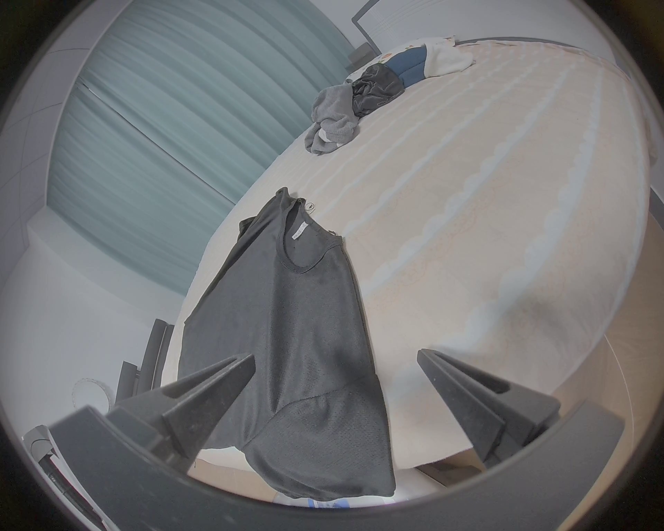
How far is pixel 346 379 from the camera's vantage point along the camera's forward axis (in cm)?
11.7

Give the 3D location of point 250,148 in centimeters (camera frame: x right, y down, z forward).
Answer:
(-67.7, -97.2, 124.8)

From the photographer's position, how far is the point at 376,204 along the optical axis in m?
0.20

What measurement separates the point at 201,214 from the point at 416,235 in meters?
1.97

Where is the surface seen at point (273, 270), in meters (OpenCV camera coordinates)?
(-0.088, 0.007, 0.264)

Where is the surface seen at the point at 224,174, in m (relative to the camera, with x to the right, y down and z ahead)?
(-0.937, -0.802, 1.319)

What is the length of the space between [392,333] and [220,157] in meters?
1.75

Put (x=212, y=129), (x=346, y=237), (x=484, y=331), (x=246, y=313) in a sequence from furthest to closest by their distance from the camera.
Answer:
1. (x=212, y=129)
2. (x=246, y=313)
3. (x=346, y=237)
4. (x=484, y=331)

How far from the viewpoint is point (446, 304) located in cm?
10.3

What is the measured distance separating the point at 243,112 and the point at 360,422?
1.75 m

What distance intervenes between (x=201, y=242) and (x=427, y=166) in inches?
85.39

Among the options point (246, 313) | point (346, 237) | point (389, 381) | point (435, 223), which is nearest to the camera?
point (389, 381)

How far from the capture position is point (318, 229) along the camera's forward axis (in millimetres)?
240

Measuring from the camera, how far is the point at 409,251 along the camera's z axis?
14.2cm

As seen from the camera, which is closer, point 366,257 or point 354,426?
point 354,426

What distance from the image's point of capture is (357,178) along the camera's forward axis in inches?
9.86

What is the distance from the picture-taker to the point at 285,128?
1.22m

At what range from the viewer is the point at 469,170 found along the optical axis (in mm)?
134

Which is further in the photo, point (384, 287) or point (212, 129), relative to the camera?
point (212, 129)

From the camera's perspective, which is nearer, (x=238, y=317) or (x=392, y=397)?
(x=392, y=397)

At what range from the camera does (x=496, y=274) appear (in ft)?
0.29

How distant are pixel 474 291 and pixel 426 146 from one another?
0.20m

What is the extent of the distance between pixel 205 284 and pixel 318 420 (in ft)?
2.26
